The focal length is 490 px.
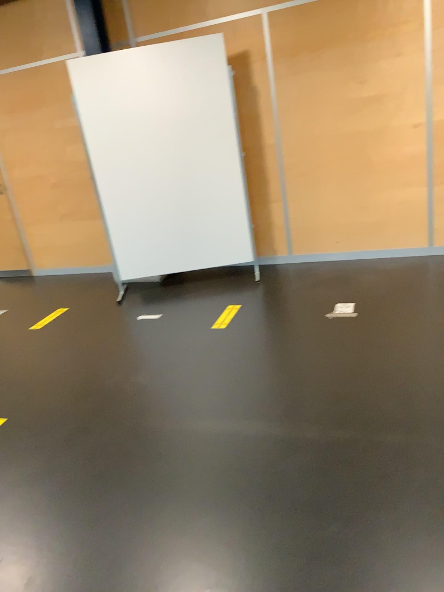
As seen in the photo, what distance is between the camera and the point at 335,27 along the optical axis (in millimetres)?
3723

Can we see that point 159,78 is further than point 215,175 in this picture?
No

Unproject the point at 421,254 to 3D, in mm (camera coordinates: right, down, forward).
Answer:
(1665, -293, 4086)

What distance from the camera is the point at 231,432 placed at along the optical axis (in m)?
2.30

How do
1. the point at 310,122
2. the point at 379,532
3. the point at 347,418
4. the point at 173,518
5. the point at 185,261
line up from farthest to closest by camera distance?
the point at 185,261
the point at 310,122
the point at 347,418
the point at 173,518
the point at 379,532

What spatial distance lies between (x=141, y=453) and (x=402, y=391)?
129 cm

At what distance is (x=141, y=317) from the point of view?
12.5 feet

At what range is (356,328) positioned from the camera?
3.08 meters

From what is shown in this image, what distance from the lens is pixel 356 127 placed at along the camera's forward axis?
392 centimetres

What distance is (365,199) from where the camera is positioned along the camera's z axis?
411cm

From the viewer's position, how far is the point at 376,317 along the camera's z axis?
3.18m

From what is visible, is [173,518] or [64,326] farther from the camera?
[64,326]

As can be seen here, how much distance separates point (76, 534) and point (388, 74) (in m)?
3.63

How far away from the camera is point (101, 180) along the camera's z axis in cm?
407

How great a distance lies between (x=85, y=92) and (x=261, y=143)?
58.5 inches

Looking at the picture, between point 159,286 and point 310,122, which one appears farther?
point 159,286

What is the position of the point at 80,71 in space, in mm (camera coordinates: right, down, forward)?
(-1086, -1690, 3807)

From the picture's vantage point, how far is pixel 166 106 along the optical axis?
12.7 feet

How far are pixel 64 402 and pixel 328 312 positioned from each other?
5.87 feet

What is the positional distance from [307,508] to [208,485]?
1.37 ft

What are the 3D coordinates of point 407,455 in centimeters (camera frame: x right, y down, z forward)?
(75, 67, 197)

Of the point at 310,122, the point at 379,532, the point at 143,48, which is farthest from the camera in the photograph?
the point at 310,122

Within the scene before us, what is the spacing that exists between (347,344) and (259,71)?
240cm
